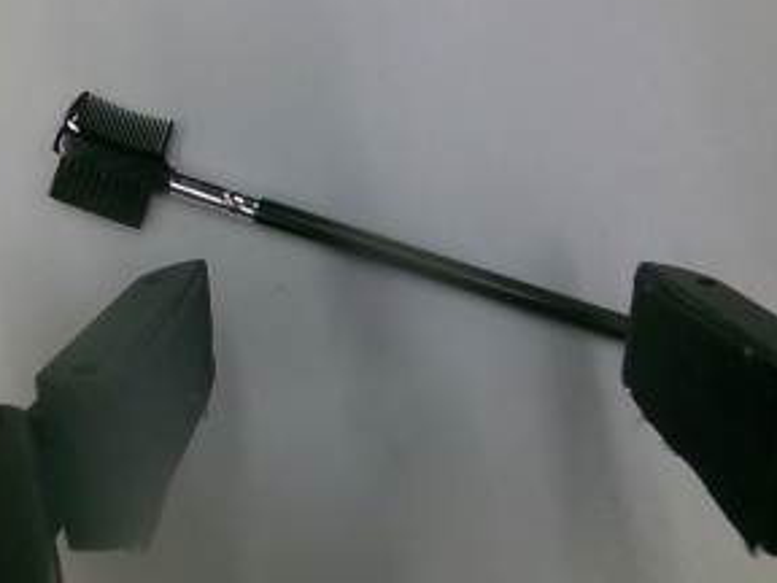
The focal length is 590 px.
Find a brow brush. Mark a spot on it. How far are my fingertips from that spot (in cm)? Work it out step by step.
Where the fingertips would meet: at (412, 303), depth ≈ 11.2 cm
Brow brush: at (111, 144), depth ≈ 13.2 cm
Ahead = object depth - fingertip depth = 13.2 - 11.2 = 2.0 cm
Right of the fingertips ≈ -6.6 cm
Down from the fingertips ≈ -3.4 cm
Total distance = √(ahead² + right² + down²) = √(2.0² + (-6.6)² + (-3.4)²) = 7.7 cm
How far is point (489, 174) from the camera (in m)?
0.128
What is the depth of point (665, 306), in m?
0.086
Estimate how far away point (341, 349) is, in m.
0.134
